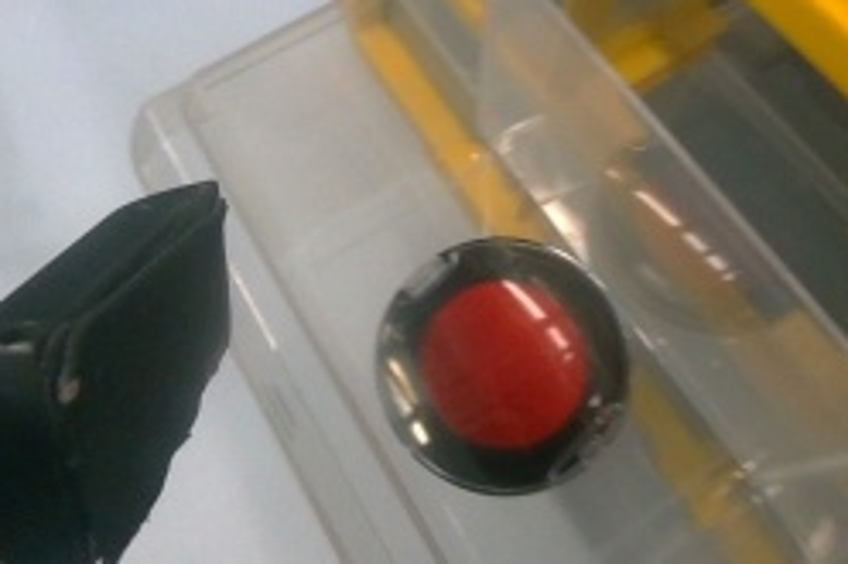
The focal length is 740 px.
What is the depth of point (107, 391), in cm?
6.7
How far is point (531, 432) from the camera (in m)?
0.172
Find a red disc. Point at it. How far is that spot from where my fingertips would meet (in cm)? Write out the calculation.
Where the fingertips would meet: at (525, 237), depth ≈ 11.2 cm
Red disc: at (500, 353), depth ≈ 17.9 cm
Forward = object depth - fingertip depth = 17.9 - 11.2 = 6.7 cm
Right of the fingertips ≈ 0.0 cm
Down from the fingertips ≈ 3.3 cm
Distance = √(forward² + right² + down²) = √(6.7² + 0.0² + 3.3²) = 7.5 cm
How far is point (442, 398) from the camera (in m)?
0.176
